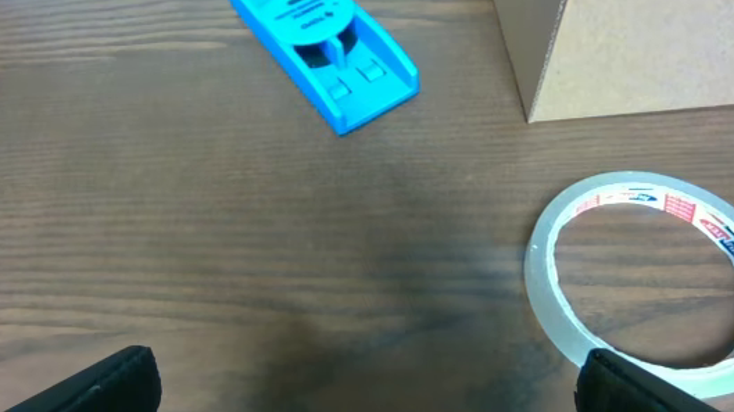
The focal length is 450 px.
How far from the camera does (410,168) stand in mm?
224

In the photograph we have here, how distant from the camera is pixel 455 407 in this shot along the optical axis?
0.545ft

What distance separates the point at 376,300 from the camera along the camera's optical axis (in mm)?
190

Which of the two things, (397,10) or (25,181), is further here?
(397,10)

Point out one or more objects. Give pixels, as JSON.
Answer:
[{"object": "clear tape roll", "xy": [661, 289]}]

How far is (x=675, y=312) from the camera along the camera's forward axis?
0.176m

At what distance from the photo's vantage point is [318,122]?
24.5 centimetres

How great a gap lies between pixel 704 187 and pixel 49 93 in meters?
0.366

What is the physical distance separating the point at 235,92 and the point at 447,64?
0.124 meters

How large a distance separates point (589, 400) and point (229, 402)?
13.5cm

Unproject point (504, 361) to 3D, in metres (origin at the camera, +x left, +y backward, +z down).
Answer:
(-0.053, -0.173, 0.060)

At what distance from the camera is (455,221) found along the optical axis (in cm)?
20.6

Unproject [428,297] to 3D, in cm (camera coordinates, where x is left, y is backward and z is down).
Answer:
(-2.6, -18.9, 3.8)

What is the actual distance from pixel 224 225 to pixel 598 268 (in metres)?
0.170

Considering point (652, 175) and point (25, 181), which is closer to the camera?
point (652, 175)

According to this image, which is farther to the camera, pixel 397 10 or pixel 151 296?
pixel 397 10

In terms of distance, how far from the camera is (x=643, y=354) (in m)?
0.169

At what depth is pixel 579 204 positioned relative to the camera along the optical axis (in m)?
0.194
